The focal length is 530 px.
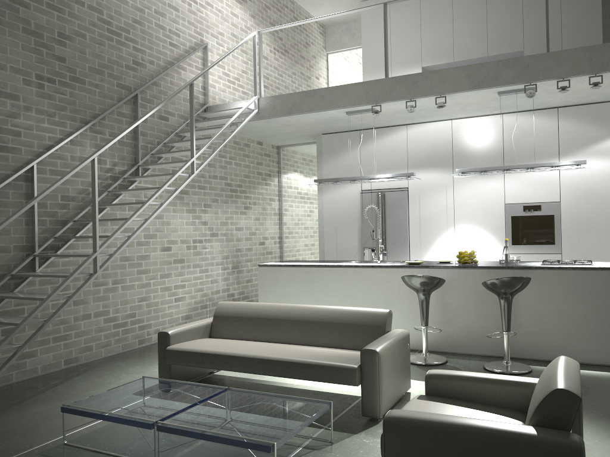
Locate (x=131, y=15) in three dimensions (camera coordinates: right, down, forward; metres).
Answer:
(-2.16, -2.66, 6.58)

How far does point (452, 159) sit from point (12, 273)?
581 cm

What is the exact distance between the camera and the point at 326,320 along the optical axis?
469 centimetres

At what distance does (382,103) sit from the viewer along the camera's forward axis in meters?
6.67

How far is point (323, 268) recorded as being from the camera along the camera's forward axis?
259 inches

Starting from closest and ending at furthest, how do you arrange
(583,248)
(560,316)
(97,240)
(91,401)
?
1. (91,401)
2. (97,240)
3. (560,316)
4. (583,248)

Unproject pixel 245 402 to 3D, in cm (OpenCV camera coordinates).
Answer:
(-40, 117, 354)

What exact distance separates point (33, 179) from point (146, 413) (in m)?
3.04

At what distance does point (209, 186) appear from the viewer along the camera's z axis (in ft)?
25.9

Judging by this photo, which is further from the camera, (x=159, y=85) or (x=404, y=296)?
(x=159, y=85)

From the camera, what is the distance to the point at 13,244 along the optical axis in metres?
5.12

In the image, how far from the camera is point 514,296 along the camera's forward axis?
18.3 ft

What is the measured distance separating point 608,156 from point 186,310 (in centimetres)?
598

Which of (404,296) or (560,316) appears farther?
(404,296)

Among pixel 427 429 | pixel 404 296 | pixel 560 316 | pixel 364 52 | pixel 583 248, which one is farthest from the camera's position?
pixel 364 52

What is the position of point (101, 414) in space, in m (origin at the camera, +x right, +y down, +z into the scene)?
(-1.30, 1.19, 3.37)

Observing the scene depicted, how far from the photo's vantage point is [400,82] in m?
6.53

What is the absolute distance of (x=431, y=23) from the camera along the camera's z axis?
9.97 m

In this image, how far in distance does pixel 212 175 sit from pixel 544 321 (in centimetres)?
495

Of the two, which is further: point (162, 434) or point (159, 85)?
point (159, 85)

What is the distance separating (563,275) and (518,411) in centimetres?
290

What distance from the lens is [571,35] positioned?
890 centimetres

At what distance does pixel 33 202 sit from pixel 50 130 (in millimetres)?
1515
